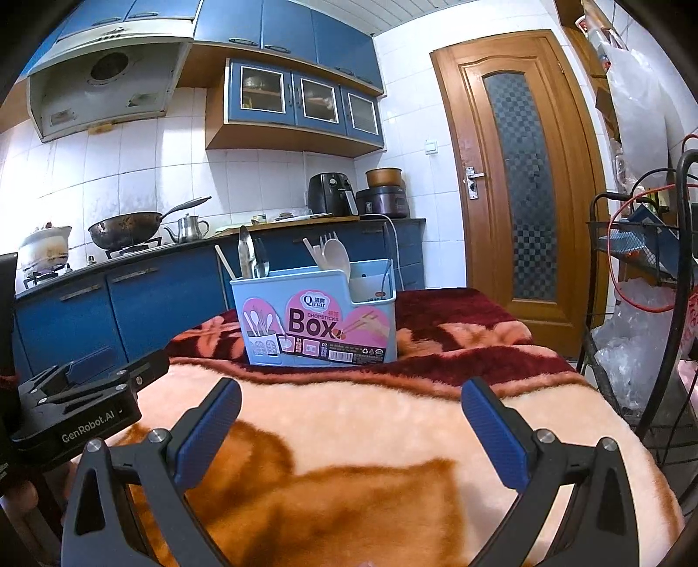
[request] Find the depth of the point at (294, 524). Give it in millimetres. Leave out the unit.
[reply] 103
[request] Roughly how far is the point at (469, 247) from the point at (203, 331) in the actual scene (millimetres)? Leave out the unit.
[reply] 1341
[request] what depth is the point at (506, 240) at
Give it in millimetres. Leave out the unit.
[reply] 1192
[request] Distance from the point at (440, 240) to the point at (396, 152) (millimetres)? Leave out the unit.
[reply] 660
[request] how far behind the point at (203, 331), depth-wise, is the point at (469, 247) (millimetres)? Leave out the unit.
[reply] 899
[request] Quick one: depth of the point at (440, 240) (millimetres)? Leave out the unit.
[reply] 1535
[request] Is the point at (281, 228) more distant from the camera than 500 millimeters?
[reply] yes
